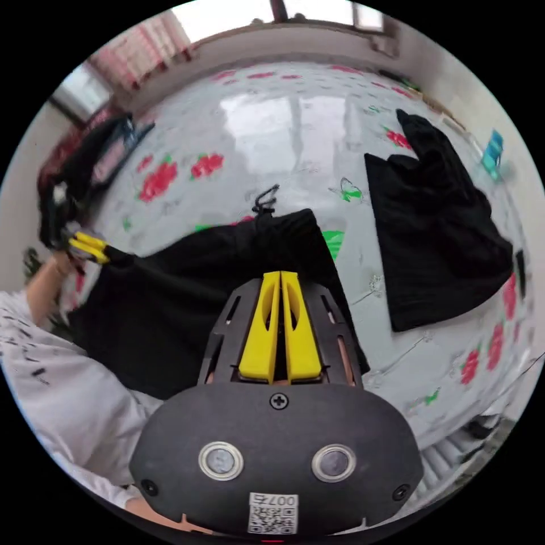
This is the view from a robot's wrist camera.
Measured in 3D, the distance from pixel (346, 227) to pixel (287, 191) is 4.5 inches.
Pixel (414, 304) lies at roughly 7.1 inches from the camera.
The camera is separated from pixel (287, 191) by 9.8 inches.
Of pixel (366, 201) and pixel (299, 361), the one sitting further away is pixel (366, 201).
